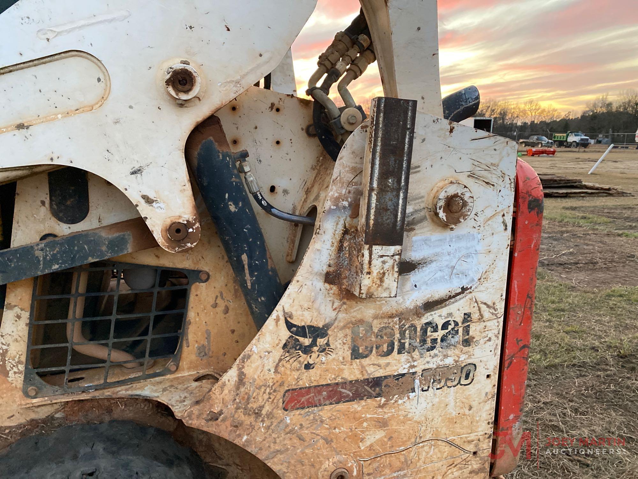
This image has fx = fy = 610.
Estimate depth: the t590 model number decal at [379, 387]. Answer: Roughly 138.5 cm.
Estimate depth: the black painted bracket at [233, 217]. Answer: Roughly 138.6 cm.
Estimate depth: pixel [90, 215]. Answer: Roughly 137.4 cm.
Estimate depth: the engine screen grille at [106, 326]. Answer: Roughly 157.5 cm.
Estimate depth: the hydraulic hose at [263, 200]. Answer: Roughly 143.8 cm.
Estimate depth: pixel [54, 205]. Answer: Roughly 135.0 cm.
